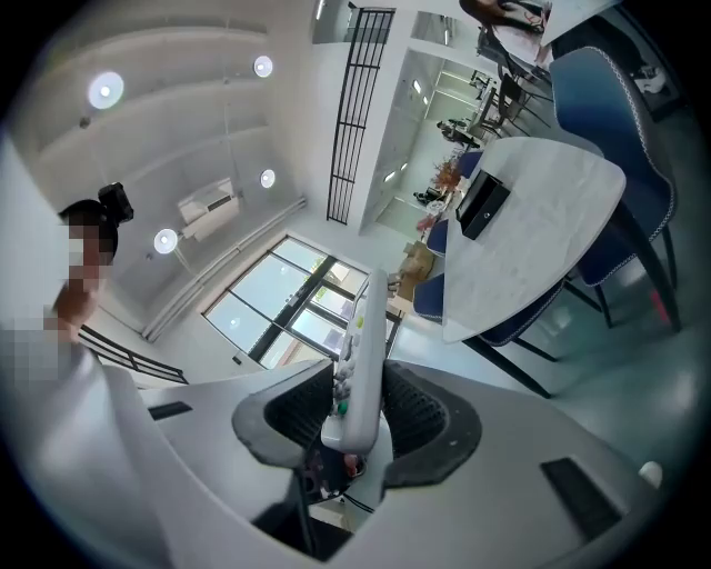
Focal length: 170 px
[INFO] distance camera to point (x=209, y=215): 9.9 feet
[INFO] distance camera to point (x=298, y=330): 12.0 feet
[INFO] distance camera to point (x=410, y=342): 10.7 feet
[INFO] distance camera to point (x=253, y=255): 13.8 feet
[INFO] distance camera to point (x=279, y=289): 13.4 feet
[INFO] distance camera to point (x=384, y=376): 0.3 feet
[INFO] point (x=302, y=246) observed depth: 16.6 feet
